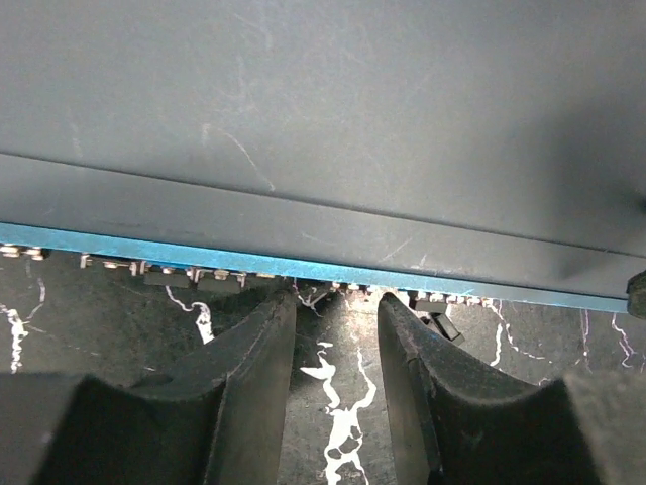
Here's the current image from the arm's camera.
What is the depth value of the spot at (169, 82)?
107 millimeters.

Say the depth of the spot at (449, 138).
126 millimeters.

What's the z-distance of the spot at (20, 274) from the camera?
143 millimeters.

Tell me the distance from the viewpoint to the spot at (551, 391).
34 millimeters.

